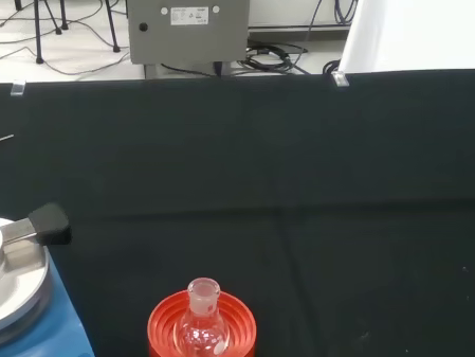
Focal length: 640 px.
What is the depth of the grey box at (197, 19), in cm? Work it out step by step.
Actual size ≈ 42.6 cm
Opposite edges: (129, 19), (248, 19)
Size in pixels = 248 − 129 = 119 px
Distance = focal length × actual size / size in pixels = 640 × 42.6 / 119 = 229.1 cm
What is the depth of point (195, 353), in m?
0.546
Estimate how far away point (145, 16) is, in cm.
232.6
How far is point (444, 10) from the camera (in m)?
1.454
